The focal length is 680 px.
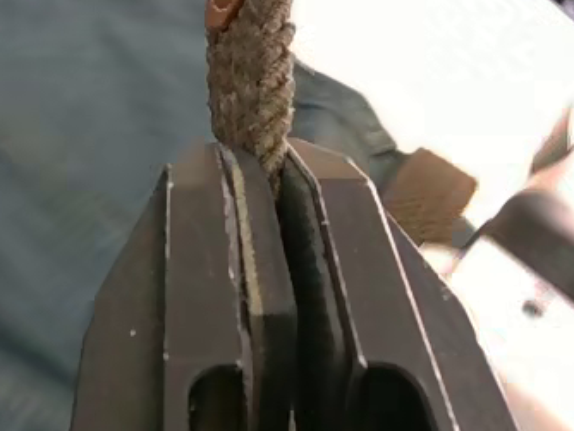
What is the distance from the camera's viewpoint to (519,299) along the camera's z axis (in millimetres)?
154

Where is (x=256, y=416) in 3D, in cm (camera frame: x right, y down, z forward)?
(-0.3, 1.9, 6.6)

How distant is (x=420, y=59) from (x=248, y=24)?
0.415m

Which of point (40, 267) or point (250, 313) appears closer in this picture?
point (250, 313)

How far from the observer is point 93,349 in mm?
61

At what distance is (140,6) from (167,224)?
27.0 cm

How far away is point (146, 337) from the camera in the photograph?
6.2 cm

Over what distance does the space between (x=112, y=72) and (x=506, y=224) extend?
183 mm

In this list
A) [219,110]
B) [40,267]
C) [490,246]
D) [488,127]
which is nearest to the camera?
[219,110]

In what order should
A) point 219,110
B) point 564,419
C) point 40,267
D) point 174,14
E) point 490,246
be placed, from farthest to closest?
1. point 174,14
2. point 40,267
3. point 490,246
4. point 564,419
5. point 219,110

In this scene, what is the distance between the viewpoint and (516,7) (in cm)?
61.8

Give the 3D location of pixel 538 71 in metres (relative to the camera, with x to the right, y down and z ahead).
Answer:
(0.202, -0.118, 0.566)

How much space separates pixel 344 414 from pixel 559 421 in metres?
0.085

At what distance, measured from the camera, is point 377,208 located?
76 mm

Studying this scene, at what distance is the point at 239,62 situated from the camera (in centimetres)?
9.0

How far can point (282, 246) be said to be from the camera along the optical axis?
0.077 metres

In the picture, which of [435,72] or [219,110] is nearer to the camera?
[219,110]

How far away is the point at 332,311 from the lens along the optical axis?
65mm

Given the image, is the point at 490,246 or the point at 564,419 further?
the point at 490,246

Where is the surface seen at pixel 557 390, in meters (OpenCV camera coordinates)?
(0.051, 0.033, 0.137)

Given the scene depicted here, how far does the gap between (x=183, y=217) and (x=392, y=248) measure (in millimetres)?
22

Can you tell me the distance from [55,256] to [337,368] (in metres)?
0.191

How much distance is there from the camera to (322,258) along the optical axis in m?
0.069
